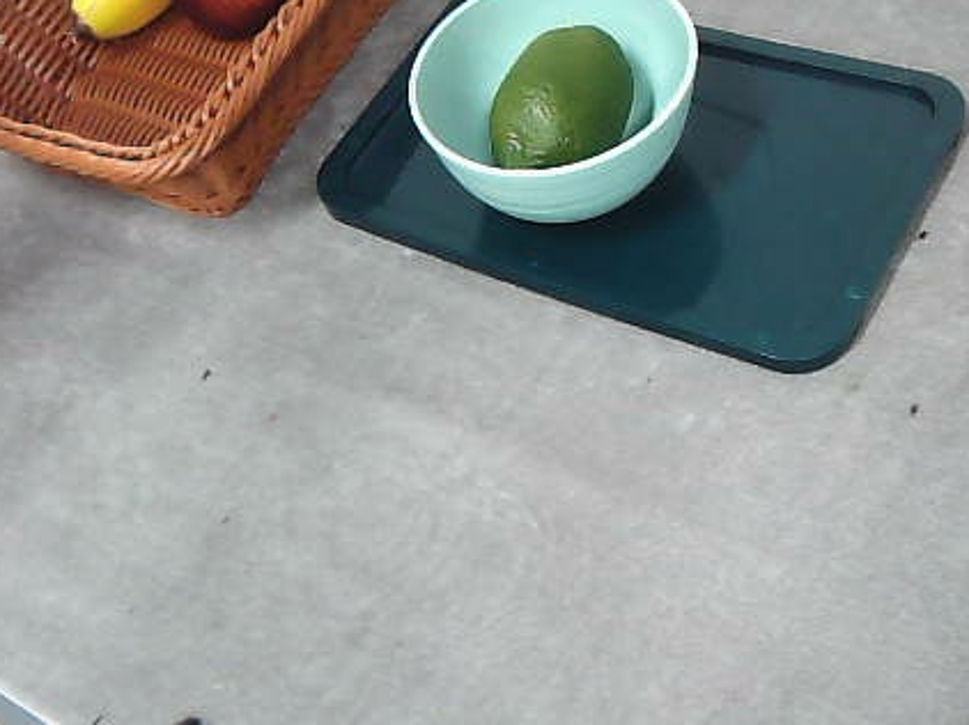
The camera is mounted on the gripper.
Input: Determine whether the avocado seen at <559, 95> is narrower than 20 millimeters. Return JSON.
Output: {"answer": false}
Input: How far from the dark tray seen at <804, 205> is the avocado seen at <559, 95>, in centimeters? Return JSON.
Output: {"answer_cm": 11.4}
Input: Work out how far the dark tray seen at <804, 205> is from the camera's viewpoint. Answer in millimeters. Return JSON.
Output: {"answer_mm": 447}
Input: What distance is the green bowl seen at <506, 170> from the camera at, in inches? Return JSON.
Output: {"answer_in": 15.9}
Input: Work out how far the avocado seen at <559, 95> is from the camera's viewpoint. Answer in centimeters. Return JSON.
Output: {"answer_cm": 41.9}
